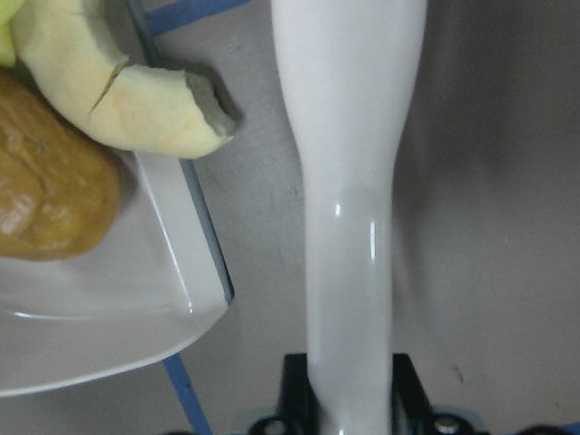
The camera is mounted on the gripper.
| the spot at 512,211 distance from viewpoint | 210 millimeters |
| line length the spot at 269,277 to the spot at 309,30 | 135 millimeters |
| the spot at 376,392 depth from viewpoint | 137 millimeters |
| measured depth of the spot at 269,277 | 237 millimeters |
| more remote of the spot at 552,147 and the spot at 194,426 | the spot at 194,426 |
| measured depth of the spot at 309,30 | 127 millimeters |
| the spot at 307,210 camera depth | 141 millimeters |
